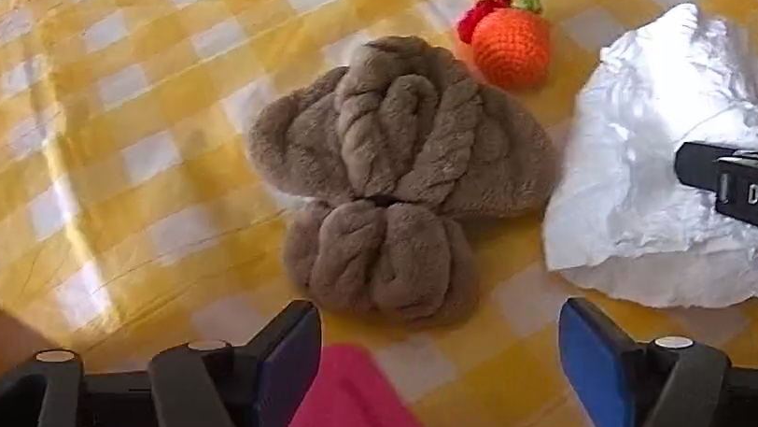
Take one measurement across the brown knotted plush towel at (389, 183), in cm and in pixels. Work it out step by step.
True size ≈ 10.3 cm
Endpoints: (275, 100), (468, 240)
Size in the image = √((468 − 275)² + (240 − 100)²) = 238 px
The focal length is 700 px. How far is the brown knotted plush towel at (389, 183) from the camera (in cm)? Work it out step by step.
Distance = focal length × true size ÷ size in the image = 700 × 10.3 ÷ 238 = 30.3 cm
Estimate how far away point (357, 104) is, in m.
0.291
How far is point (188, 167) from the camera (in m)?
0.337
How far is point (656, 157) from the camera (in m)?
0.276
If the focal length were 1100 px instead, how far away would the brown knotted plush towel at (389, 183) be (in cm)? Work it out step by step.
Distance = focal length × true size ÷ size in the image = 1100 × 10.3 ÷ 238 = 47.6 cm
